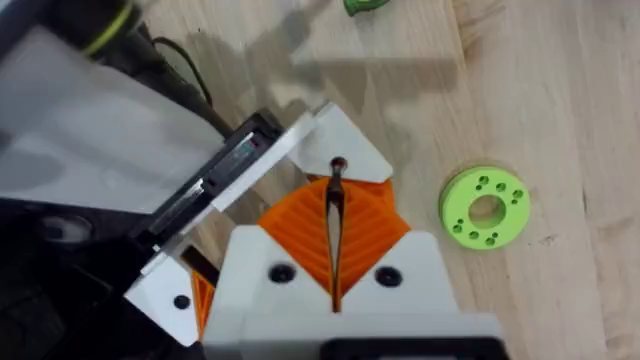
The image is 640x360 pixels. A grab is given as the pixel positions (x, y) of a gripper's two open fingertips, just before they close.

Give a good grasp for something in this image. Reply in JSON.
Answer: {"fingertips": [[482, 204], [524, 171]]}

